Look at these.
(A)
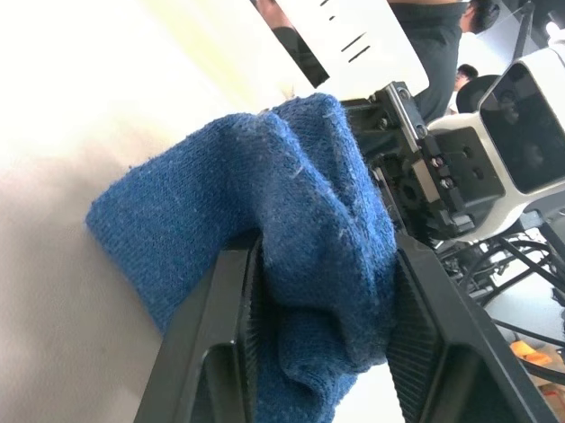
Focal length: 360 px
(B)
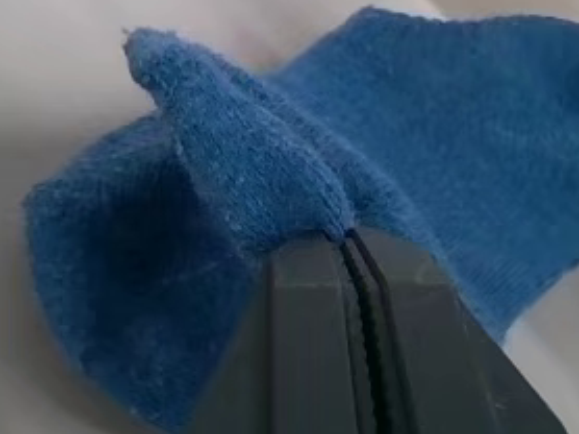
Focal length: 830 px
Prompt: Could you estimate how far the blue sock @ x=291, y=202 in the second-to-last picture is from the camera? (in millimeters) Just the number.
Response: 71

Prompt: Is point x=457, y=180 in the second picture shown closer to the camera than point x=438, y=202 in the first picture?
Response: no

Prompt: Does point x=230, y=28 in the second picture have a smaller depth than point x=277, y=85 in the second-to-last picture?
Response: yes

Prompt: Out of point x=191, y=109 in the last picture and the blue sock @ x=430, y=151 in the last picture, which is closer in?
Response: point x=191, y=109 in the last picture

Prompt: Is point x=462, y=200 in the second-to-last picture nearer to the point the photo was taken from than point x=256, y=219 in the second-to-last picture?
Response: no

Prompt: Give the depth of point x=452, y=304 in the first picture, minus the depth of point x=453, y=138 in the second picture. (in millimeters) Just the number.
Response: -134

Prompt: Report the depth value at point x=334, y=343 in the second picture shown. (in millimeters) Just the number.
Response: 71

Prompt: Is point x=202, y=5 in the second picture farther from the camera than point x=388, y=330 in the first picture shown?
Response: yes

